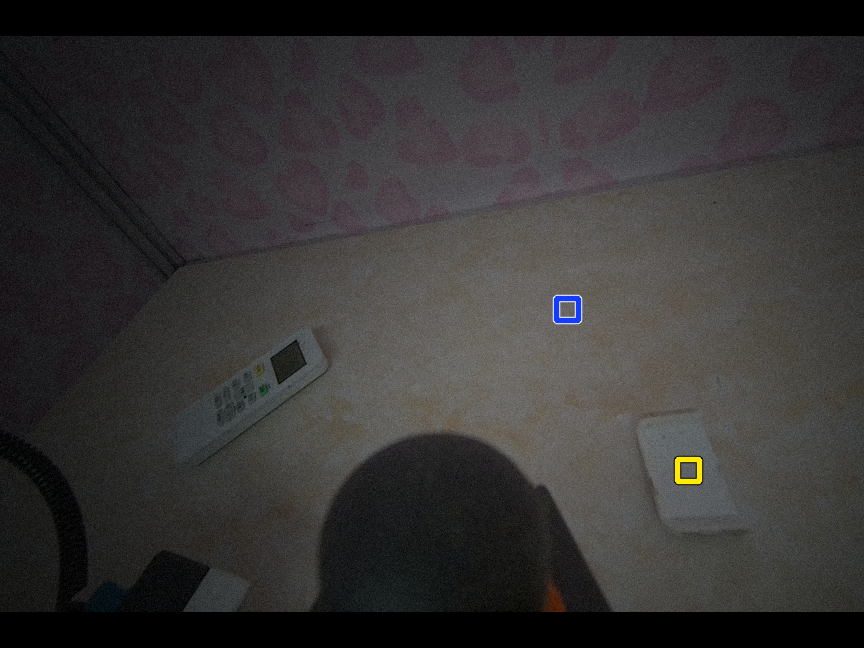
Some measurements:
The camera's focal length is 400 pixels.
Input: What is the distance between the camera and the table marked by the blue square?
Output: Around 12.4 inches
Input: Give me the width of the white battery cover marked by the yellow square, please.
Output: Around 1.6 inches
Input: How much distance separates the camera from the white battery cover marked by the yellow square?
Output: Around 8.3 inches
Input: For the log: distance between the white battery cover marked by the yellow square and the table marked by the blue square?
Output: Around 5.2 inches
